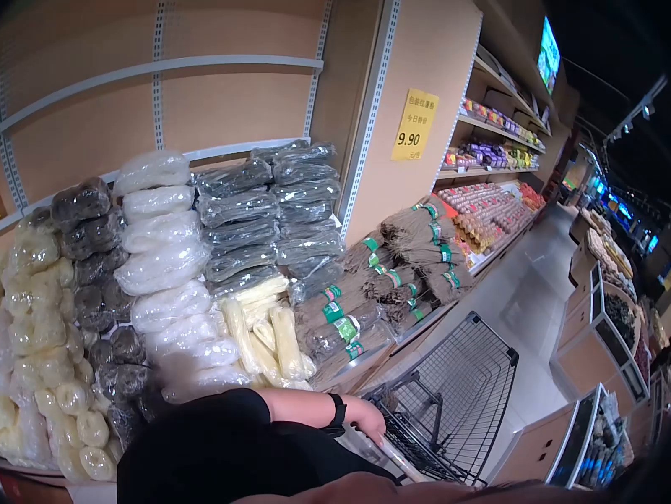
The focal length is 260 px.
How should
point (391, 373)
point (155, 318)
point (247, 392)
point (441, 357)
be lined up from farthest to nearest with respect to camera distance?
point (391, 373) → point (441, 357) → point (155, 318) → point (247, 392)

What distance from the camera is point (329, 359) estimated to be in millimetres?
806

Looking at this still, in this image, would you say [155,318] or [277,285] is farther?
[277,285]

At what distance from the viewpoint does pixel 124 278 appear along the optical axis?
48.2 centimetres

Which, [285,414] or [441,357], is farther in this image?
[441,357]

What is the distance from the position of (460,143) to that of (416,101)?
1.35 meters

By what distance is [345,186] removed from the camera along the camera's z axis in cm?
94.8

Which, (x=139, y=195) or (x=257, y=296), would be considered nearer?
(x=139, y=195)

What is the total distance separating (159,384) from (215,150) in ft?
2.51

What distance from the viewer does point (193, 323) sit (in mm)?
612

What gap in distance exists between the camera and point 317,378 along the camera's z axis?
0.74 m

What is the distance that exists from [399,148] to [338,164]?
0.25m

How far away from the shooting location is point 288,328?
72.8 cm

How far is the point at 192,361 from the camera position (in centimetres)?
52.1

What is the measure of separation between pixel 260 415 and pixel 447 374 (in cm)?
114.1

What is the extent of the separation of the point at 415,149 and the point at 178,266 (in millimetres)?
977

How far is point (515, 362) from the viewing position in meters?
0.91

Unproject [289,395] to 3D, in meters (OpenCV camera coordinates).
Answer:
(-0.079, 0.260, 0.409)

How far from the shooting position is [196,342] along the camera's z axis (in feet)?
1.96

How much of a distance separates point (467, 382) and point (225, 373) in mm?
1196

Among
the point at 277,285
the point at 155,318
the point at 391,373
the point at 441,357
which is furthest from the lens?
the point at 391,373

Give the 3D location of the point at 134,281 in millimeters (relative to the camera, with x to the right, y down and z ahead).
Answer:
(-500, 75, 498)

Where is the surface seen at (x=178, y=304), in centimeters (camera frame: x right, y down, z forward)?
(-41.9, 14.4, 59.0)
